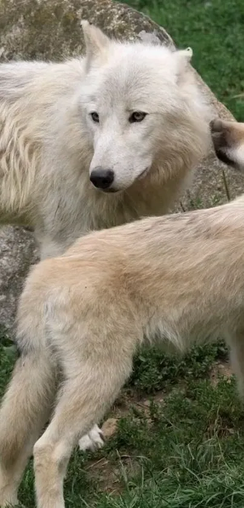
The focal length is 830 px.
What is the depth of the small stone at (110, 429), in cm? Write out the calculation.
Opposite edges: (114, 417), (105, 440)
Actual size ≈ 16.3 cm
Apparent size = sqrt((114 - 105)^2 + (440 - 417)^2) = 25 px
Depth = focal length * actual size / apparent size = 830 * 16.3 / 25 = 541.2 cm
